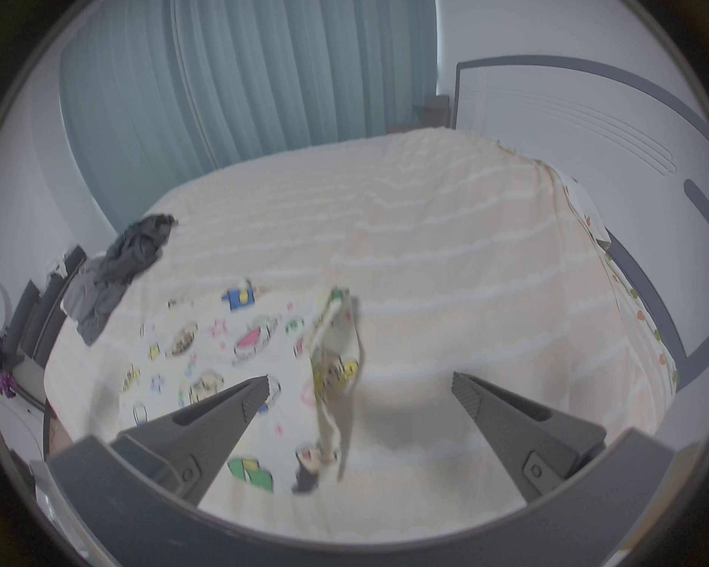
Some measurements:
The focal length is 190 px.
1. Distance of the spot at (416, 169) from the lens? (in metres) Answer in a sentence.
Looking through the camera, the spot at (416, 169) is about 0.441 metres away.
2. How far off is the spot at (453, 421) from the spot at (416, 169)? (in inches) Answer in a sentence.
The segment joining the spot at (416, 169) and the spot at (453, 421) has a length of 20.3 inches.
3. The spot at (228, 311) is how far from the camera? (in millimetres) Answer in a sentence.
The distance between the lens and the spot at (228, 311) is 206 millimetres.
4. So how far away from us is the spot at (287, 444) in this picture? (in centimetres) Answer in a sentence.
The distance between the lens and the spot at (287, 444) is 12.3 centimetres.
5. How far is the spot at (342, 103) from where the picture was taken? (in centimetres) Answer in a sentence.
From the lens, the spot at (342, 103) is about 101.5 centimetres away.
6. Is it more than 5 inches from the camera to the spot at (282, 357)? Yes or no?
Yes.
